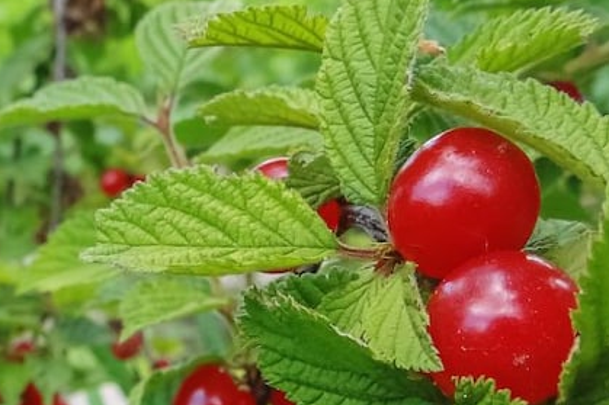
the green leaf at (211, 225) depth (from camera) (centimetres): 14.5
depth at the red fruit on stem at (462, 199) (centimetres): 13.6
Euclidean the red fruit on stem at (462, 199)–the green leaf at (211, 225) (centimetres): 2.2
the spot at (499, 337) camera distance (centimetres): 13.1
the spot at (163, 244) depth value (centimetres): 14.4
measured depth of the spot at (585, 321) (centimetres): 12.7
